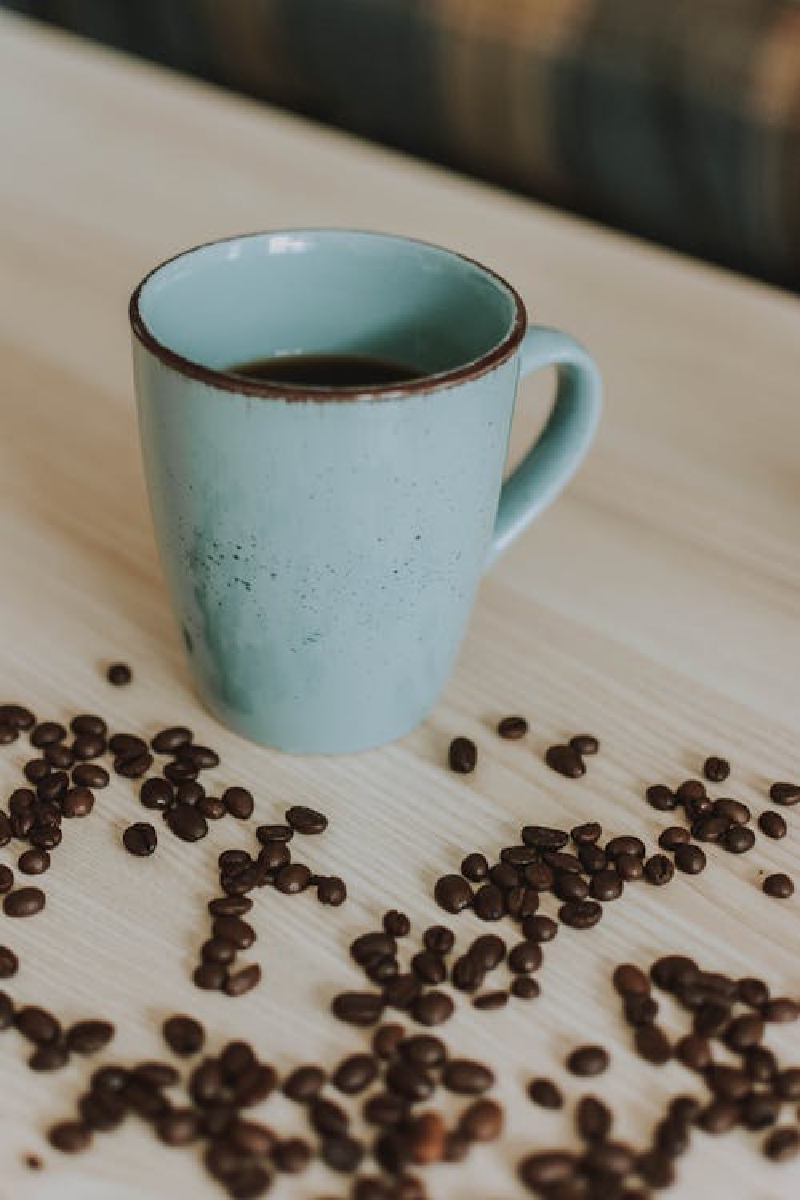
Taking its longest dimension, the mug rim near (330,392) measures about 79 mm.
A gripper closing on the light blue ceramic mug near (336,474) needs an opening of about 89 mm.
The segment joining the black coffee near (327,370) and the light blue ceramic mug near (336,474) has a length of 70 mm.
